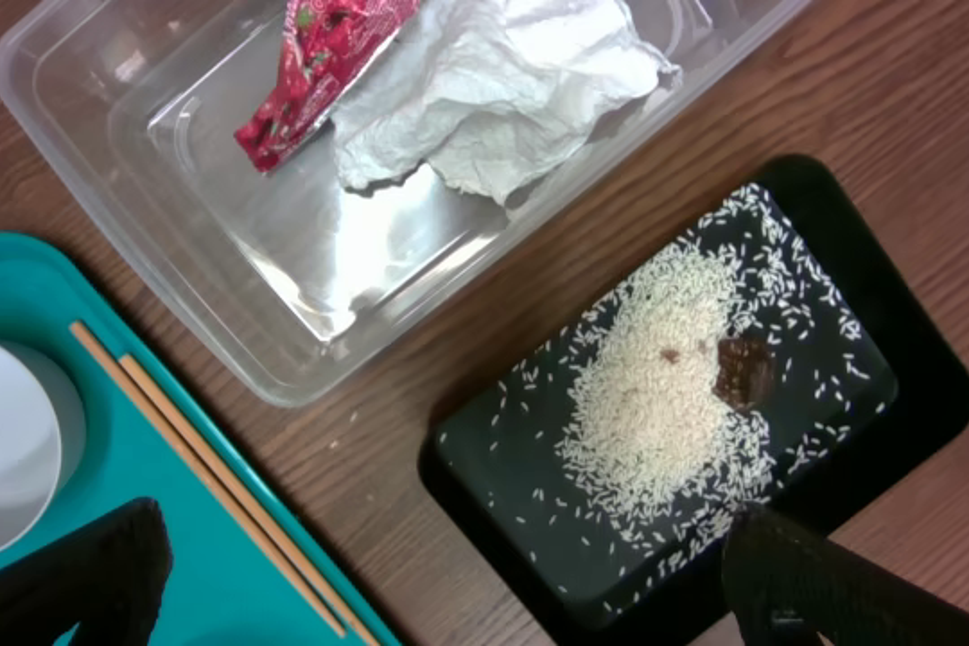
In the image from the wrist camera, what shift lines the gripper up on the red wrapper @ x=338, y=29? Use metres. No need to be exact. 0.05 meters to the left, 0.08 meters up
Figure out whether the black tray @ x=905, y=433 lies left or right of the hand. Right
How far apart are the jaw tips and the chopstick @ x=83, y=334? Use metres. No need to be exact. 0.31 meters
